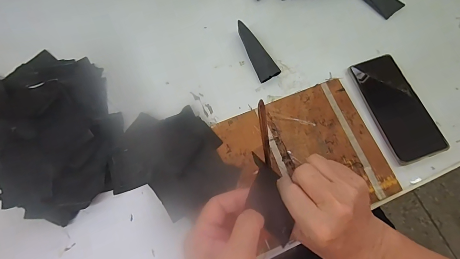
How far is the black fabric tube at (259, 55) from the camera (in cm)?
44.4
